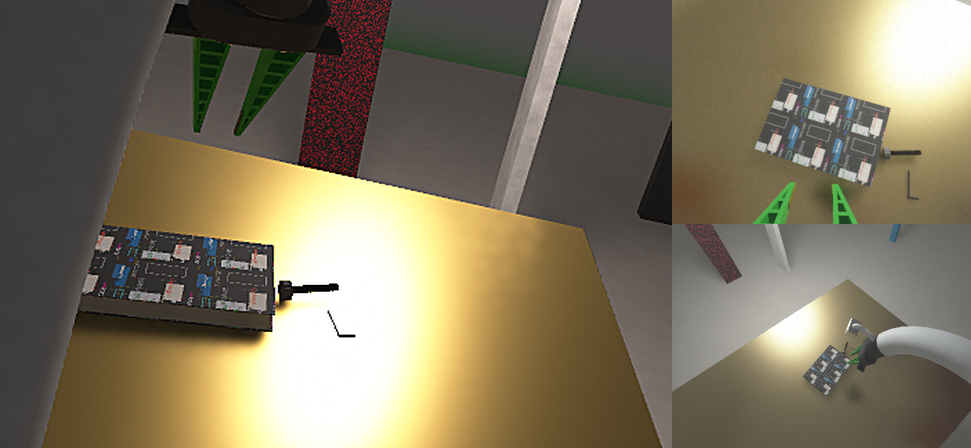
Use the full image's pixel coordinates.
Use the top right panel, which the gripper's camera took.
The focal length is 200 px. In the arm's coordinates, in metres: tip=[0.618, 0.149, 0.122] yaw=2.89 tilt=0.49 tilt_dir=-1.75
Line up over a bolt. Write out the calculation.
Bolt: at (899, 152)
Going straight down, the gripper lands at: (826, 179)
Offset right in the picture ≈ 0.110 m
Offset up in the picture ≈ 0.044 m
Picture right, in the arm's axes = (cos(yaw), sin(yaw)) = (cos(2.89), sin(2.89)) = (-0.969, 0.249)
Picture up, in the arm's axes = (-sin(yaw), cos(yaw)) = (-0.249, -0.969)
Move = offset right * picture right + offset up * picture up = 0.110 * (-0.969, 0.249) + 0.044 * (-0.249, -0.969) = (-0.118, -0.015) m
New position = tip + move = (0.618, 0.149) + (-0.118, -0.015) = (0.500, 0.134) m
Length of the move = sqrt((-0.118)^2 + (-0.015)^2) = 0.119 m
Lined up before the move (within 0.02 m)? 0.119 >= 0.02, so no
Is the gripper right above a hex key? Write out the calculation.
Hex key: at (909, 188)
Going straight down, the gripper lands at: (826, 179)
Offset right in the picture ≈ 0.124 m
Offset up in the picture ≈ -0.007 m
Picture right, in the arm's axes = (cos(yaw), sin(yaw)) = (cos(2.89), sin(2.89)) = (-0.969, 0.249)
Picture up, in the arm's axes = (-sin(yaw), cos(yaw)) = (-0.249, -0.969)
Move = offset right * picture right + offset up * picture up = 0.124 * (-0.969, 0.249) + (-0.007) * (-0.249, -0.969) = (-0.118, 0.038) m
New position = tip + move = (0.618, 0.149) + (-0.118, 0.038) = (0.500, 0.187) m
Length of the move = sqrt((-0.118)^2 + 0.038^2) = 0.124 m
Lined up (within 0.02 m)? 0.124 >= 0.02, so no
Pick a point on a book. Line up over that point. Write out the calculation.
Book: at (825, 131)
Going straight down, the gripper lands at: (826, 179)
Offset right in the picture ≈ -0.004 m
Offset up in the picture ≈ 0.073 m
Picture right, in the arm's axes = (cos(yaw), sin(yaw)) = (cos(2.89), sin(2.89)) = (-0.969, 0.249)
Picture up, in the arm's axes = (-sin(yaw), cos(yaw)) = (-0.249, -0.969)
Move = offset right * picture right + offset up * picture up = -0.004 * (-0.969, 0.249) + 0.073 * (-0.249, -0.969) = (-0.014, -0.072) m
New position = tip + move = (0.618, 0.149) + (-0.014, -0.072) = (0.604, 0.077) m
Length of the move = sqrt((-0.014)^2 + (-0.072)^2) = 0.073 m
Lined up before the move (within 0.02 m)? 0.073 >= 0.02, so no
